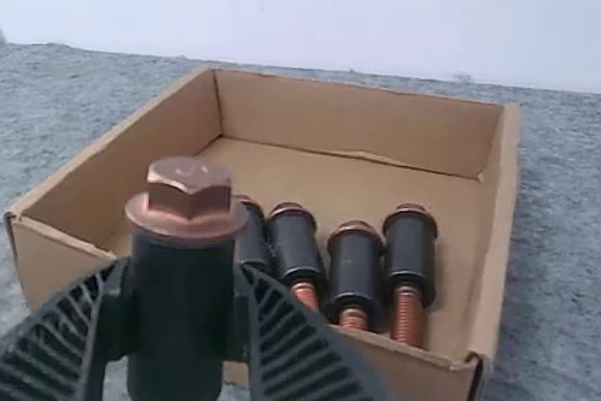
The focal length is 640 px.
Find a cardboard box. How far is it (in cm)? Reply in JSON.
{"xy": [353, 150], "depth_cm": 31.5}
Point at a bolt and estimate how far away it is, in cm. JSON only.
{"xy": [410, 228], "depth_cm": 24.2}
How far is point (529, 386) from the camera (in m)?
0.199
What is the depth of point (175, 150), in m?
0.303
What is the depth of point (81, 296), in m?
0.109
